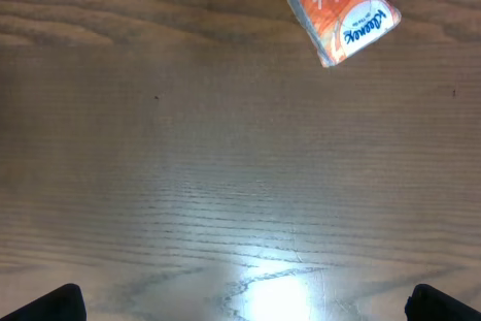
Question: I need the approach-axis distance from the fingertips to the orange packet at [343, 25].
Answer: 16.0 cm

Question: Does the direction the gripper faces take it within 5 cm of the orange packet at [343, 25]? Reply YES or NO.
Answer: NO

